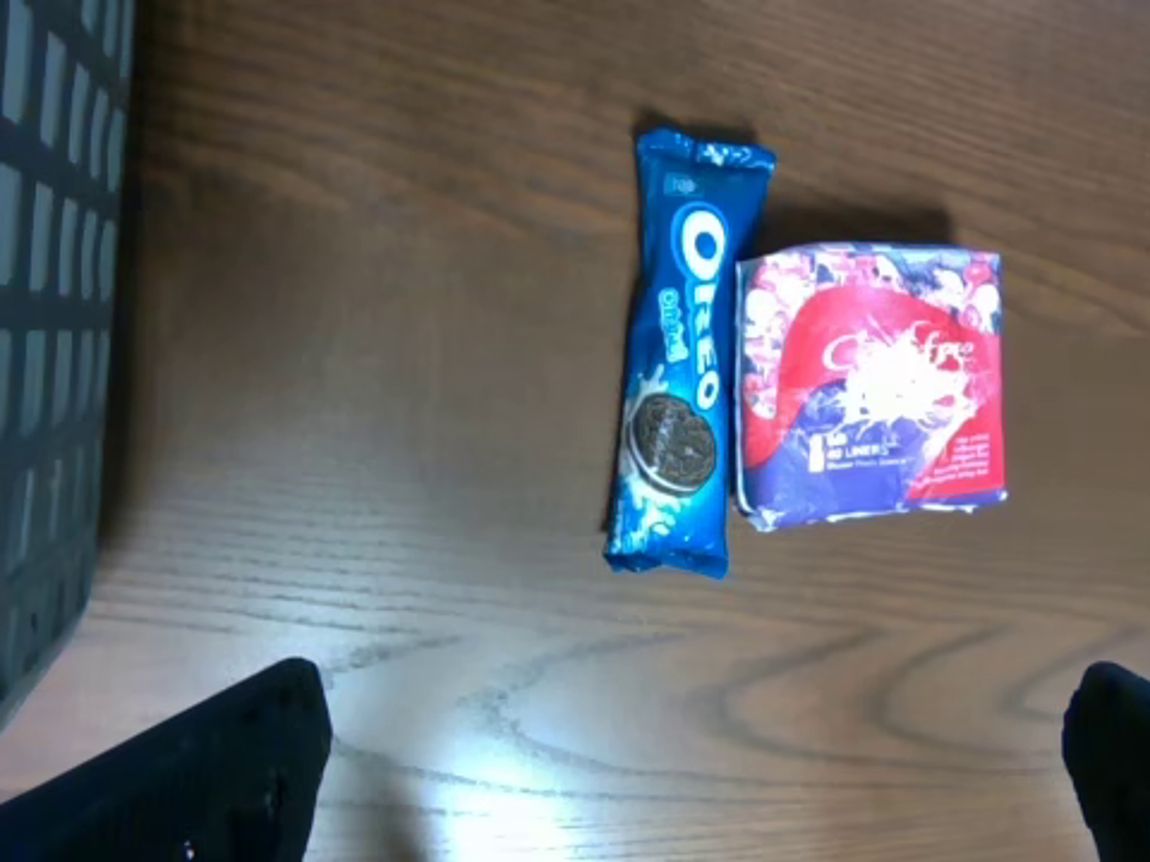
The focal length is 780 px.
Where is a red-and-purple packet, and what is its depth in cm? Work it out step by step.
Location: (868, 319)
Endpoints: (866, 246), (872, 514)
Apparent size = sqrt((872 - 866)^2 + (514 - 246)^2) = 268 px
Real size: about 11.9 cm
Distance = focal length * real size / apparent size = 780 * 11.9 / 268 = 34.6 cm
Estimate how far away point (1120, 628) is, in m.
0.48
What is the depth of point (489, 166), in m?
0.33
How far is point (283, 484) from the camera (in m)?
0.32
